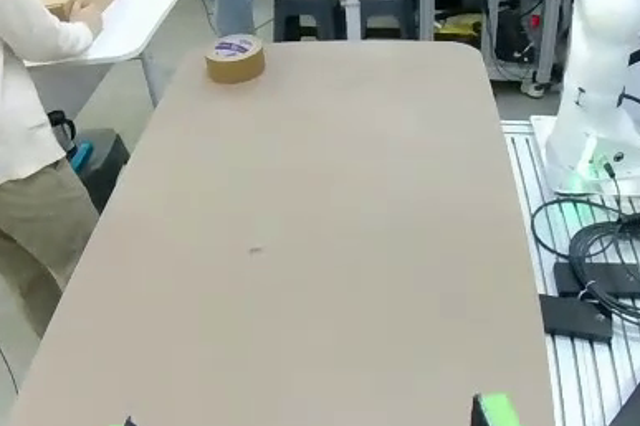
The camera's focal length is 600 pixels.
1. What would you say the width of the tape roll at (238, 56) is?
Approx. 4.1 in.
